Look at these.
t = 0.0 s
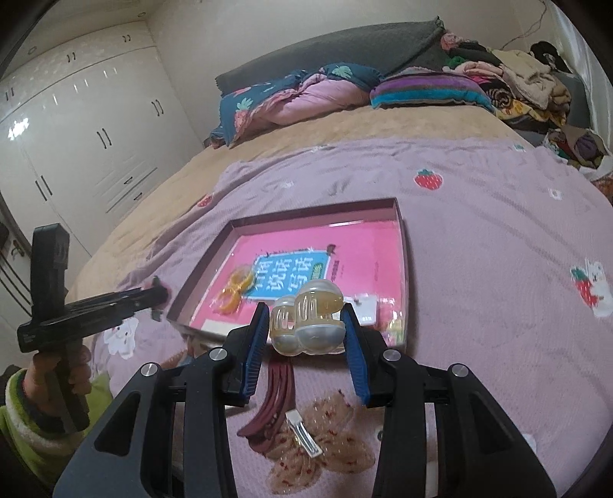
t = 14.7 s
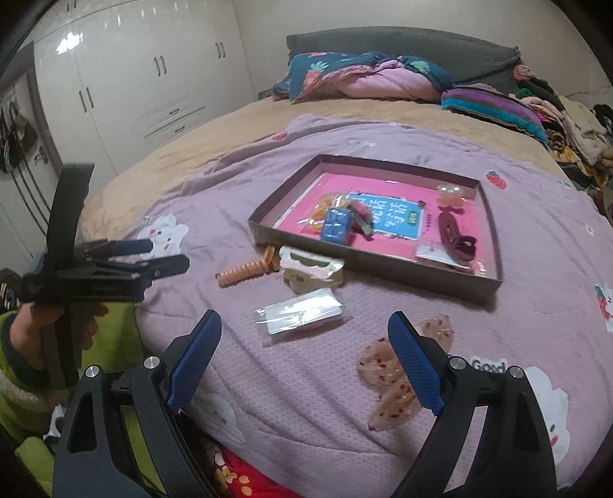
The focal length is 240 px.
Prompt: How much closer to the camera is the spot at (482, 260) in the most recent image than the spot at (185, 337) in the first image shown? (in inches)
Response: 2.6

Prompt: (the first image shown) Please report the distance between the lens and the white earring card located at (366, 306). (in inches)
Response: 9.3

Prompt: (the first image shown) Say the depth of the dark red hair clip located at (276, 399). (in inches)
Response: 7.6

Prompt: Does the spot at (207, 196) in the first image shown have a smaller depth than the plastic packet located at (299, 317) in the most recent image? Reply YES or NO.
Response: NO

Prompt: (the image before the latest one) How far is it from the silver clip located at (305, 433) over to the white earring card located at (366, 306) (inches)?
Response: 5.6

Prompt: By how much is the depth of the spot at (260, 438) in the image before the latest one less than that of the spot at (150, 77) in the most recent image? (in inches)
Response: 47.4

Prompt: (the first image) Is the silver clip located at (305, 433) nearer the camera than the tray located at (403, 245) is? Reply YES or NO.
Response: YES

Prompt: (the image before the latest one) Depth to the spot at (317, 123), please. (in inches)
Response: 41.4

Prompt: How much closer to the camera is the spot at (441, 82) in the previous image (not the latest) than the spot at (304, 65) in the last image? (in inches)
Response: 14.1

